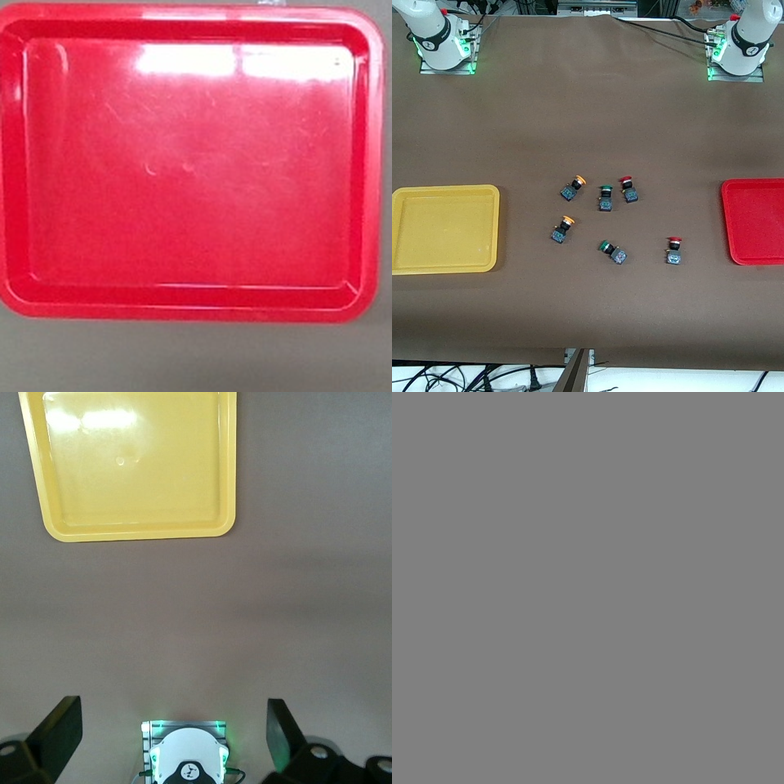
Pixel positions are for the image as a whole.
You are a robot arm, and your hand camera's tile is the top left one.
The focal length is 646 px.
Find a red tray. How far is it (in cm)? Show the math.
Location: (185, 163)
Edges: (179, 319), (184, 6)
Size in the image = √((184 - 179)² + (319 - 6)²) = 313 px
Real size ≈ 26.2 cm
Distance from the camera = focal length · real size / size in the image = 646 · 26.2 / 313 = 54.1 cm
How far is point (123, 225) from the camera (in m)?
0.57
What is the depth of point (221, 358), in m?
0.59
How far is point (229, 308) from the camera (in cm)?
55.8
